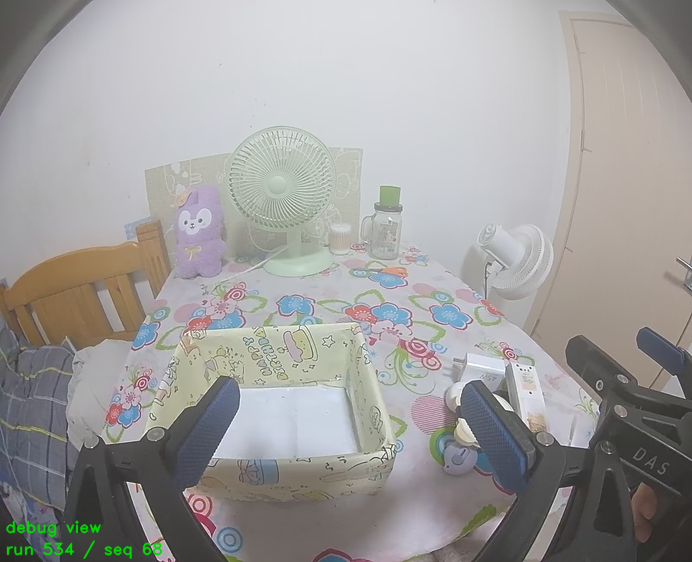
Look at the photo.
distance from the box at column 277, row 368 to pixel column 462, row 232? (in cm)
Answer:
84.7 cm
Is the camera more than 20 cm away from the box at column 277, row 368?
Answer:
yes
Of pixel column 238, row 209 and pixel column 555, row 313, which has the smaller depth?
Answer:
pixel column 238, row 209
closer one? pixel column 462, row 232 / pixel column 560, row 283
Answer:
pixel column 462, row 232
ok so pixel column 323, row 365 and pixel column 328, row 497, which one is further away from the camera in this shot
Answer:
pixel column 323, row 365
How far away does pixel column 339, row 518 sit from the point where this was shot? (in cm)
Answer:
18.5 cm
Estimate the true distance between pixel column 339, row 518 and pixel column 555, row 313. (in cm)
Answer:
141.8 cm
